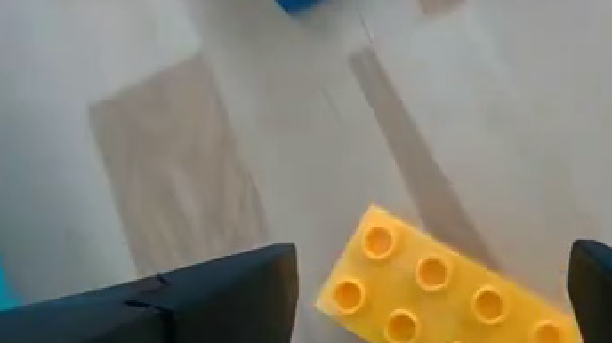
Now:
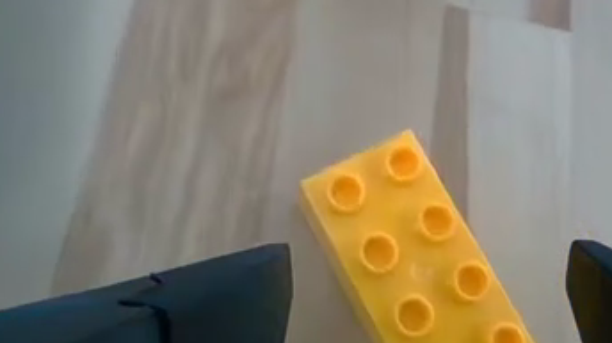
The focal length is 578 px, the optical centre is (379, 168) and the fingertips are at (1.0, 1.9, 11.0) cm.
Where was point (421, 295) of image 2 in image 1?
[455, 341]
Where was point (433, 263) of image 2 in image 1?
[450, 309]
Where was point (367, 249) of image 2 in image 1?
[391, 332]
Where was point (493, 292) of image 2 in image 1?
[515, 300]
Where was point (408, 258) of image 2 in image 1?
[427, 318]
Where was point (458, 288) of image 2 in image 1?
[482, 318]
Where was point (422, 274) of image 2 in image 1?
[446, 324]
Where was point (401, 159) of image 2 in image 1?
[376, 237]
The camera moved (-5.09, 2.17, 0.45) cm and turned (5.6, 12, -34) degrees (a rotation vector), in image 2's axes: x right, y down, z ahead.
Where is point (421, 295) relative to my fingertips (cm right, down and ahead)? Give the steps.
In image 1: (455, 341)
Lens distortion: small
Corrected for the turn = (455, 341) rotated by (-5.6, -12, 34) degrees = (209, 382)
Shift in x = 209 - 421 = -212 px
Pixels from centre = 209 - 379 = -170 px
Depth = (focal length * move right - pixels from centre * move ahead) / shift = (578 * (-5.09) - (-170) * 0.45) / (-212) = (-2942.02 - (-76.5)) / (-212) = -2865.52 / (-212) = 13.5 cm
Right of the camera = (x - centre x) * depth / focal length = (421 - 379) * 13.5 / 578 = 1.0 cm
Down from the camera = (y - centre y) * depth / focal length = (295 - 168) * 13.5 / 578 = 3.0 cm
Offset = (right, down, depth) - fingertips = (1.0, 3.0, 13.5) - (1.0, 1.9, 11.0) = (0.0, 1.1, 2.5) cm
Between the fingers? no
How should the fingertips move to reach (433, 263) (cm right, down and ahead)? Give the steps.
In image 1: (450, 309)
Lens distortion: small
Corrected for the turn = (450, 309) rotated by (-5.6, -12, 34) degrees = (224, 350)
Shift in x = 224 - 433 = -209 px
Pixels from centre = 224 - 379 = -155 px
Depth = (focal length * move right - pixels from centre * move ahead) / shift = (578 * (-5.09) - (-155) * 0.45) / (-209) = (-2942.02 - (-69.75)) / (-209) = -2872.27 / (-209) = 13.7 cm
Right of the camera = (x - centre x) * depth / focal length = (433 - 379) * 13.7 / 578 = 1.3 cm
Down from the camera = (y - centre y) * depth / focal length = (263 - 168) * 13.7 / 578 = 2.3 cm
Offset = (right, down, depth) - fingertips = (1.3, 2.3, 13.7) - (1.0, 1.9, 11.0) = (0.3, 0.4, 2.7) cm
Between the fingers? no
